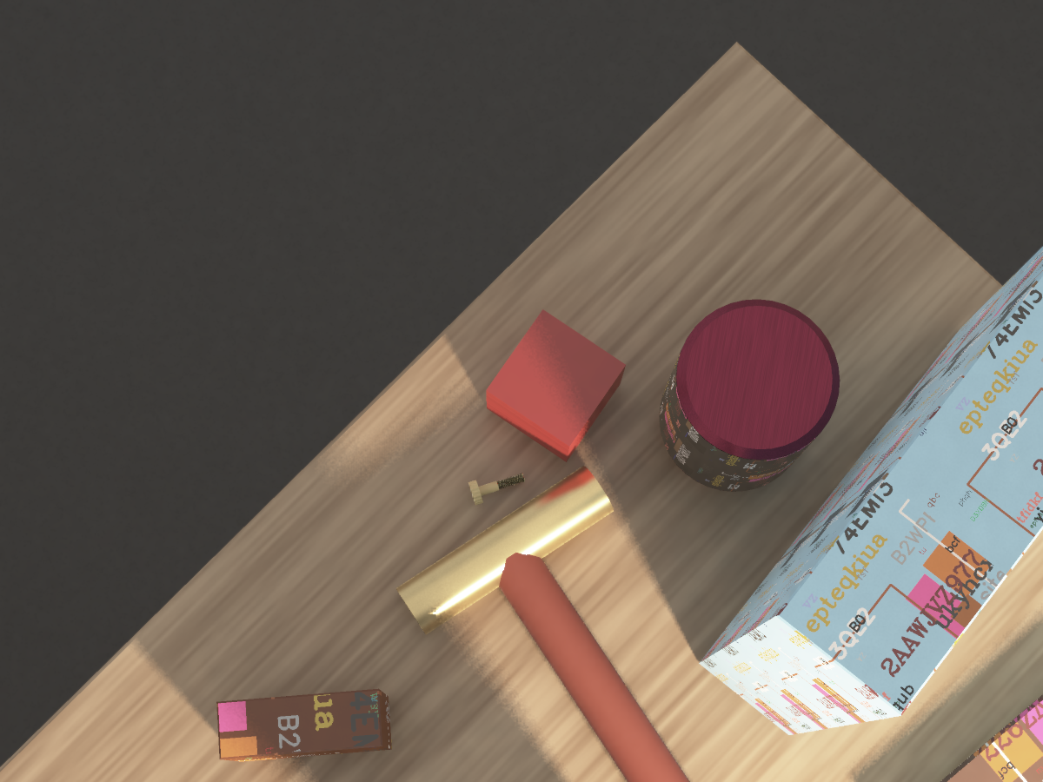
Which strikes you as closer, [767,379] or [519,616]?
[767,379]

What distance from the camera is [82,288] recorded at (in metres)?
1.990

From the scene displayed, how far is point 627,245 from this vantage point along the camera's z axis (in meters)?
1.045

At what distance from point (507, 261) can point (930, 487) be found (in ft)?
4.220

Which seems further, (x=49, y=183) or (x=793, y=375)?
(x=49, y=183)

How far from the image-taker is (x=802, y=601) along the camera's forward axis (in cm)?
72.5

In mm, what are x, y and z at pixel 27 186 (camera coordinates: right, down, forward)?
(-485, -201, 2009)

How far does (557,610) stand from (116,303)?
1100 mm

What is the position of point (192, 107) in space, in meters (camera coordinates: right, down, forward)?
(-0.326, -0.281, 2.026)

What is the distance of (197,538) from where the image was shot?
1.945 m

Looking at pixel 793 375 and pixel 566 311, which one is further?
pixel 566 311

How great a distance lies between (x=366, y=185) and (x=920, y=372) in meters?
1.058

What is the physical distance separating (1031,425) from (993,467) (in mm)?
21

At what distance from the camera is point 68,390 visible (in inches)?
77.58

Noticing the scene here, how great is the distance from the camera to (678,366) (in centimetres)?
92.5

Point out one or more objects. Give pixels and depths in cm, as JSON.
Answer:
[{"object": "cube", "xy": [554, 385], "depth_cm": 98.2}, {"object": "bolt", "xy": [492, 487], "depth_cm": 101.2}]

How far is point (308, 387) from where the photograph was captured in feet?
6.475

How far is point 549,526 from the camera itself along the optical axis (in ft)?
3.252
